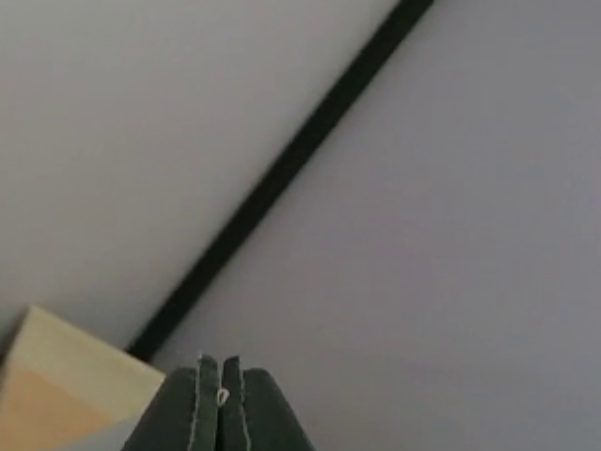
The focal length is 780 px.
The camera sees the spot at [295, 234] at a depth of 1072 mm.
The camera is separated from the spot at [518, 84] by 940 mm.
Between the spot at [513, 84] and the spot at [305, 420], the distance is 491 mm.
